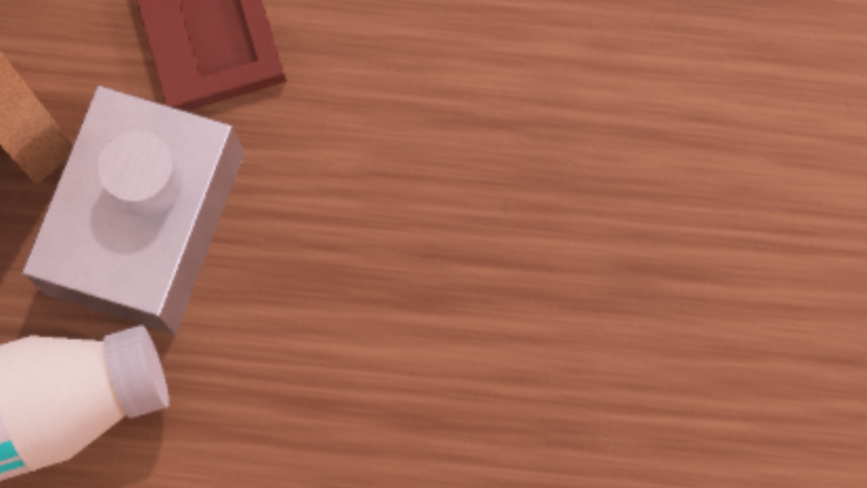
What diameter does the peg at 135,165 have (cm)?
around 2.6 cm

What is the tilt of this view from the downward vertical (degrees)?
around 17 deg

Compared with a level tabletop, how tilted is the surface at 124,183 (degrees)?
around 1 deg

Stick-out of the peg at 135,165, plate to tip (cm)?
around 1.8 cm

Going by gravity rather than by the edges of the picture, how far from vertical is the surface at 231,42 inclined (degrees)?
around 90 deg

